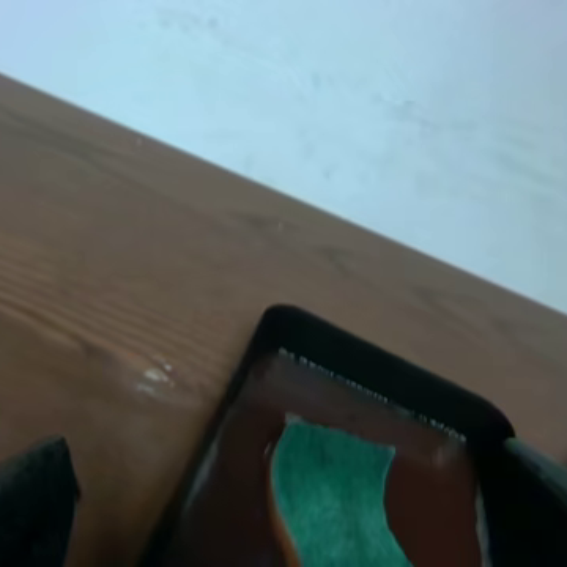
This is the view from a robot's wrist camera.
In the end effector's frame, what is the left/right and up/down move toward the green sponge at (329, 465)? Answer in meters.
It's 0.025 m to the right and 0.135 m down.
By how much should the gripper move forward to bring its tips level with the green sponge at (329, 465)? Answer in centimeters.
13.2 cm.
